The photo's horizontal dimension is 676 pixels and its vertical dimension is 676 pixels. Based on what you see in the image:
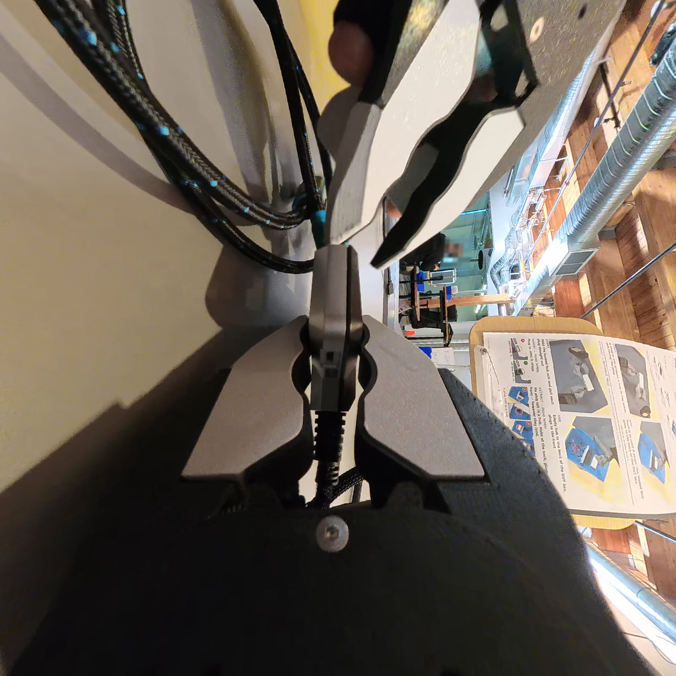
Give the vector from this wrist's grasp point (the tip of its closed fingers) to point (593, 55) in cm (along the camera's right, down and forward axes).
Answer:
(324.0, -357.5, 345.2)

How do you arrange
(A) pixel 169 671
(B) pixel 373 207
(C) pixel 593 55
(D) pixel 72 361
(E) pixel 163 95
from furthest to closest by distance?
(C) pixel 593 55
(B) pixel 373 207
(E) pixel 163 95
(D) pixel 72 361
(A) pixel 169 671

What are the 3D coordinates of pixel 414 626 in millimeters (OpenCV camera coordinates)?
(11, 41, 40)

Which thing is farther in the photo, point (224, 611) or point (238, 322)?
point (238, 322)

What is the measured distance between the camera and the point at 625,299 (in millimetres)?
3865

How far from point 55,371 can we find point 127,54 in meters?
0.085

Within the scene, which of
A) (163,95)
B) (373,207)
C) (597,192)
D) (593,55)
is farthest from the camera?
(593,55)

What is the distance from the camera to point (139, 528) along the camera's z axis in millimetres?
54

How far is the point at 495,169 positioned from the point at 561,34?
46 mm

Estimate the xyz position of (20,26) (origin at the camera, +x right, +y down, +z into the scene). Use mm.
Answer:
(-67, -66, 60)

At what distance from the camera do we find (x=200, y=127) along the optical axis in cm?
10.7

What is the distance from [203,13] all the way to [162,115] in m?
0.084

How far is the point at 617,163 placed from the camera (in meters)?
2.692

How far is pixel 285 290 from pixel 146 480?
11.8 cm

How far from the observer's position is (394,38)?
0.089 metres

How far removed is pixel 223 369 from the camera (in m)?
0.094

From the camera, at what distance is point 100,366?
2.86 inches

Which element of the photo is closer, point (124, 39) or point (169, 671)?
point (169, 671)

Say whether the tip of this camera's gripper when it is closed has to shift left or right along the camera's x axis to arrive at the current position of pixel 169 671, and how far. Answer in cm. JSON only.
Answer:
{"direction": "left", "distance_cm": 2.1}

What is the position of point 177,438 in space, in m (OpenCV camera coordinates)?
(-0.040, 0.025, 0.071)

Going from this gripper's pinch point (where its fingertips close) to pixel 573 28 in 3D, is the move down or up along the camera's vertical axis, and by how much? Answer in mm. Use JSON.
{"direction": "up", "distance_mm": 110}

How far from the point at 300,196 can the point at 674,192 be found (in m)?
4.694

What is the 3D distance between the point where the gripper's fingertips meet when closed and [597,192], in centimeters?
430.1

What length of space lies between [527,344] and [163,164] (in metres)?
0.581

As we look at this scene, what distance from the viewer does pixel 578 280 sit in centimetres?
497.7

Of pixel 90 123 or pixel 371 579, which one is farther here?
pixel 90 123

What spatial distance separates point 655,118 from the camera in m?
2.239
